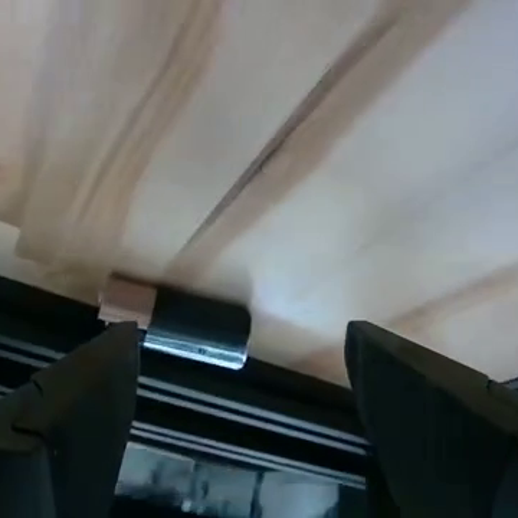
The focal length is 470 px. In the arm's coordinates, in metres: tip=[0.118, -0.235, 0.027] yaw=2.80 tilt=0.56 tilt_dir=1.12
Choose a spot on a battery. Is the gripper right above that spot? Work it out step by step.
Battery: pixel (194, 331)
Spot straight below the gripper: (241, 241)
Offset right in the picture ≈ -0.012 m
Offset up in the picture ≈ -0.034 m
Picture right, in the arm's axes = (cos(yaw), sin(yaw)) = (cos(2.80), sin(2.80)) = (-0.942, 0.335)
Picture up, in the arm's axes = (-sin(yaw), cos(yaw)) = (-0.335, -0.942)
Move = offset right · picture right + offset up · picture up = -0.012 · (-0.942, 0.335) + (-0.034) · (-0.335, -0.942) = (0.023, 0.028) m
Target = tip + move = (0.118, -0.235) + (0.023, 0.028) = (0.141, -0.207) m
Length of the move = √(0.023² + 0.028²) = 0.036 m
Lined up (within 0.02 m)? 0.036 ≥ 0.02, so no
